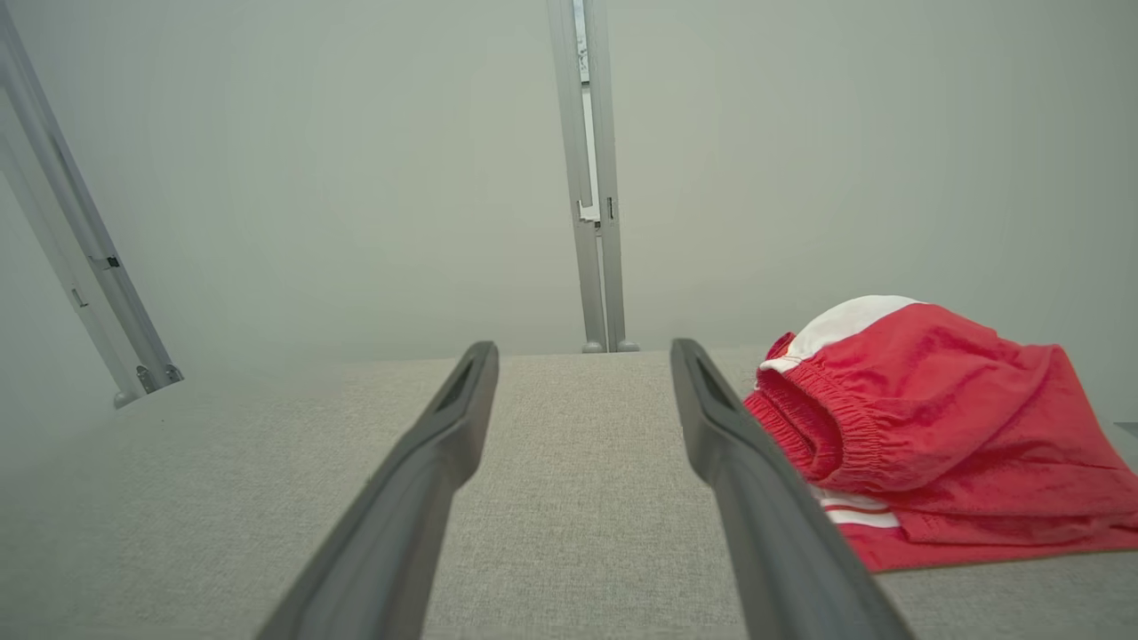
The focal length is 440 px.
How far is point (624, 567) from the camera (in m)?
0.253
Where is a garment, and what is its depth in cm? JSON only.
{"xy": [926, 416], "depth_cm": 23.8}
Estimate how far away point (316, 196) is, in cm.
76.8
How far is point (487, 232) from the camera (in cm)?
75.6
